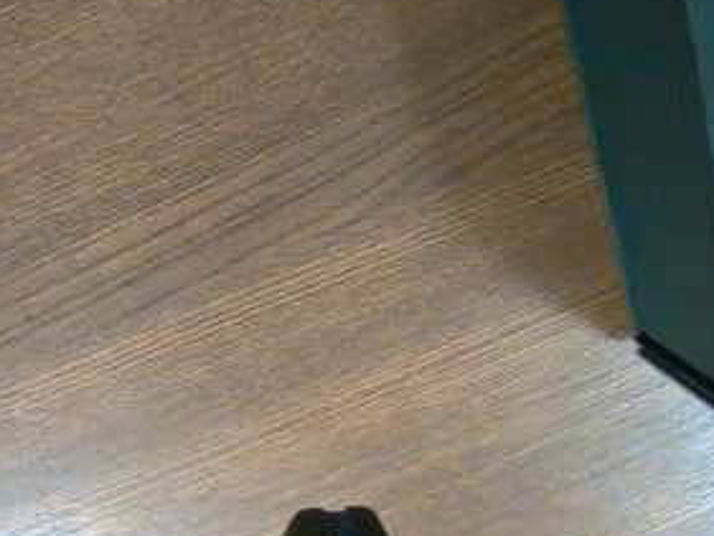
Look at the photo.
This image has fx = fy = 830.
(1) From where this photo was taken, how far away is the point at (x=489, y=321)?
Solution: 30.5 cm
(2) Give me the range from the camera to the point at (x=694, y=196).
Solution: 22.8 cm
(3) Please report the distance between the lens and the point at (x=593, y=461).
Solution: 32.4 cm
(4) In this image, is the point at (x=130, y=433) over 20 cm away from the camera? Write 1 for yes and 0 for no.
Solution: 1
